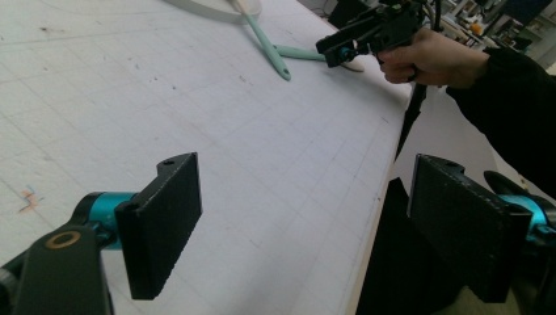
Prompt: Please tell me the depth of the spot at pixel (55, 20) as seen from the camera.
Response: 0.204 m.

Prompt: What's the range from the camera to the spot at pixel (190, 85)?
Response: 0.226 m.

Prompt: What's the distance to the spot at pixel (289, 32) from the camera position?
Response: 0.432 m.

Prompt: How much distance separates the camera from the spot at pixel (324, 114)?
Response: 0.300 m.

